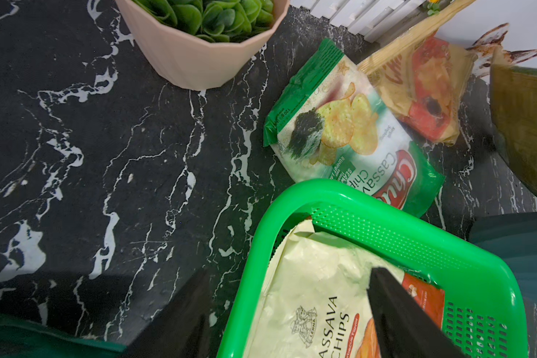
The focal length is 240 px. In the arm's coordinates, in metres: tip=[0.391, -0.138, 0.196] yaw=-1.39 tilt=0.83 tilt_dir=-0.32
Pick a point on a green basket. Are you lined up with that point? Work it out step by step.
Green basket: pixel (483, 324)
Where the gripper would land, going straight down: (213, 233)
Error right in the image ≈ 0.345 m
Error up in the image ≈ -0.120 m
Image right, in the arm's axes = (cos(yaw), sin(yaw)) = (cos(-1.39), sin(-1.39)) = (0.180, -0.984)
Image up, in the arm's axes = (-sin(yaw), cos(yaw)) = (0.984, 0.180)
Move = error right * image right + error up * image up = 0.345 * (0.180, -0.984) + (-0.120) * (0.984, 0.180) = (-0.056, -0.361) m
Goal = tip + move = (0.391, -0.138) + (-0.056, -0.361) = (0.335, -0.499) m
Distance to move = sqrt((-0.056)^2 + (-0.361)^2) = 0.365 m
Lined up (within 0.02 m)? 0.365 >= 0.02, so no
